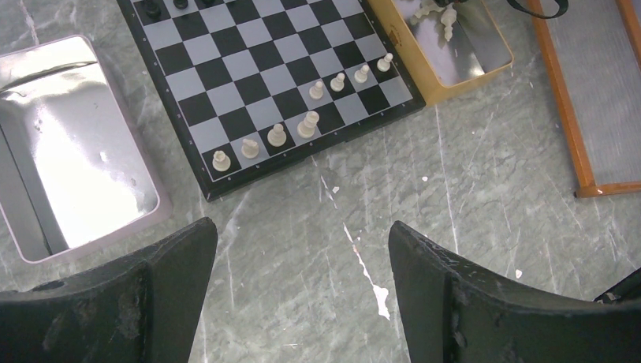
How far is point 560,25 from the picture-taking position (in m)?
0.516

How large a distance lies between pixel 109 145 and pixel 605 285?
1.993ft

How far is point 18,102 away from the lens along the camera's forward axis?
33.9 centimetres

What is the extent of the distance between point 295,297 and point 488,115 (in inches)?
13.45

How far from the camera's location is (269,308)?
1.128ft

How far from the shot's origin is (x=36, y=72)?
342mm

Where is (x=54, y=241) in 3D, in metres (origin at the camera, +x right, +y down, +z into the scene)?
(-0.254, 0.057, 0.316)

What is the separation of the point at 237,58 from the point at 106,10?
161mm

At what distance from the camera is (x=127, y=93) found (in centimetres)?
36.5

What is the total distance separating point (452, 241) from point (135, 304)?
1.249ft

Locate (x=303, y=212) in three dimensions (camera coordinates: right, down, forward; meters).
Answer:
(-0.018, 0.034, 0.374)

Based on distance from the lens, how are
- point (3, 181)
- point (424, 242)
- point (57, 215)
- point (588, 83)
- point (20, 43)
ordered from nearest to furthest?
point (424, 242) < point (3, 181) < point (57, 215) < point (20, 43) < point (588, 83)

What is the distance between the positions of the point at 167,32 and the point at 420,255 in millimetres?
385

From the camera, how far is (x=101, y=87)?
35.8 cm

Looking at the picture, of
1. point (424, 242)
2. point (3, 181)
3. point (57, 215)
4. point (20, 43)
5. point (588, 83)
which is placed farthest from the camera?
point (588, 83)

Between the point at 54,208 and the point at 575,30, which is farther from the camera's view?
the point at 575,30

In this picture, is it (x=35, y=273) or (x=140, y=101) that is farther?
(x=140, y=101)

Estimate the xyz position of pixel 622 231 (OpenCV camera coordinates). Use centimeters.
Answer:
(40.3, 6.7, 45.5)

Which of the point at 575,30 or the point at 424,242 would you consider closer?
the point at 424,242

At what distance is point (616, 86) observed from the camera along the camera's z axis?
50.8 centimetres

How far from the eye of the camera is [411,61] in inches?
16.37

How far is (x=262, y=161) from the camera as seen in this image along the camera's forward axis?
14.23 inches

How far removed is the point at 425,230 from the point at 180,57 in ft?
1.108
